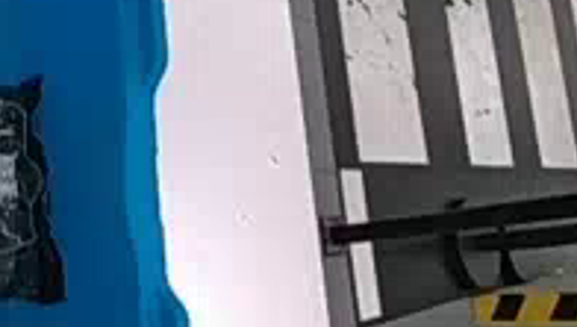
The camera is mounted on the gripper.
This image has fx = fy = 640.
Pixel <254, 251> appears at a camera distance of thirty-six centimetres.
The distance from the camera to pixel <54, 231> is twenty-four centimetres.
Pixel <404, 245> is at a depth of one hundred ninety-six centimetres.
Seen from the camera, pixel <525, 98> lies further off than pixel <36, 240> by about two hundred seventy-three centimetres.
